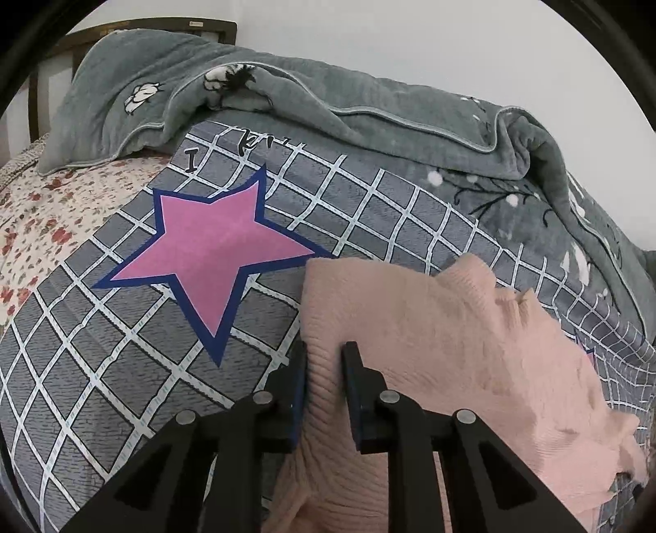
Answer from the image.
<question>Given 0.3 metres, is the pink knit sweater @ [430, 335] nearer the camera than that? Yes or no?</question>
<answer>Yes</answer>
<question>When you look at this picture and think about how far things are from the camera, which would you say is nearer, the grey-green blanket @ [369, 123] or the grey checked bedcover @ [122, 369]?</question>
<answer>The grey checked bedcover</answer>
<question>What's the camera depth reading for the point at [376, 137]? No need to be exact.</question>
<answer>0.25 metres</answer>
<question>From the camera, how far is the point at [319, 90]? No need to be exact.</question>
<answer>0.25 metres</answer>
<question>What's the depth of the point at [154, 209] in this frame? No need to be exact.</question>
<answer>0.19 metres</answer>
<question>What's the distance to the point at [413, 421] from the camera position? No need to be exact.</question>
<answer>0.06 metres</answer>
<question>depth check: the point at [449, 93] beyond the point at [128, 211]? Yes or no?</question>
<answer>Yes</answer>
